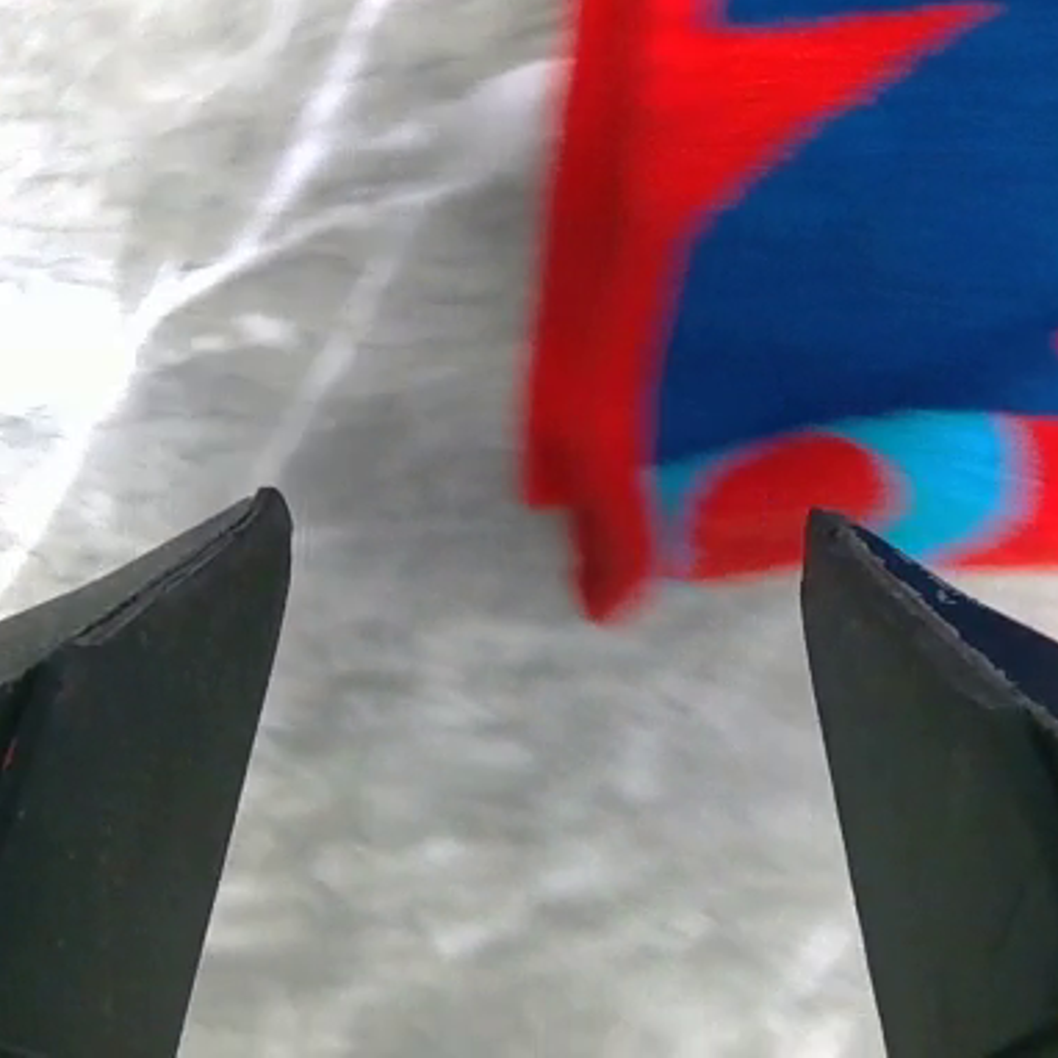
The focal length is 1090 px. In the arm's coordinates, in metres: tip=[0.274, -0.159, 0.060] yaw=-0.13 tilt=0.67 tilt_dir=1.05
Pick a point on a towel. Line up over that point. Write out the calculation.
Towel: at (1012, 200)
Spot straight below the gripper: (475, 429)
Offset right in the image ≈ 0.098 m
Offset up in the image ≈ 0.040 m
Image right, in the arm's axes = (cos(yaw), sin(yaw)) = (cos(-0.13), sin(-0.13)) = (0.992, -0.130)
Image up, in the arm's axes = (-sin(yaw), cos(yaw)) = (0.130, 0.992)
Move = offset right × image right + offset up × image up = 0.098 × (0.992, -0.130) + 0.040 × (0.130, 0.992) = (0.102, 0.027) m
Goal = tip + move = (0.274, -0.159) + (0.102, 0.027) = (0.376, -0.132) m
Distance to move = √(0.102² + 0.027²) = 0.106 m
Already lined up (within 0.02 m)? 0.106 ≥ 0.02, so no
